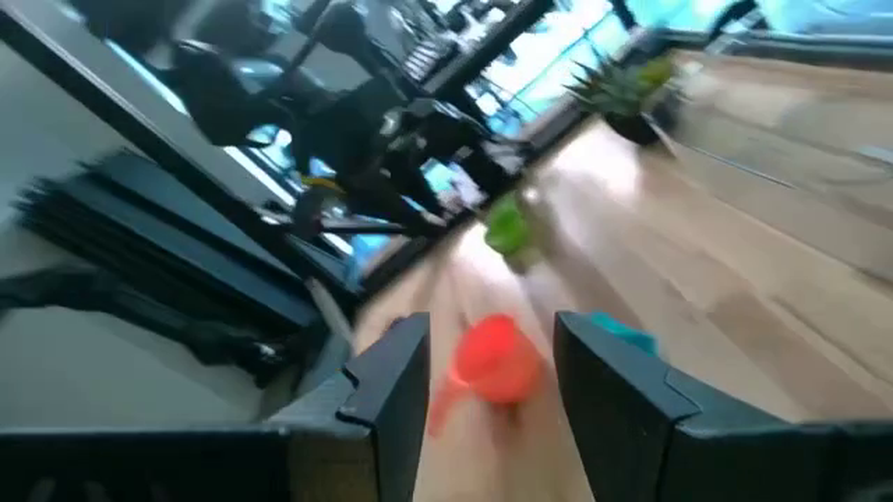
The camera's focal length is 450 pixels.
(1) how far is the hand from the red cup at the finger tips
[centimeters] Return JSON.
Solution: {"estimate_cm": 33.1}
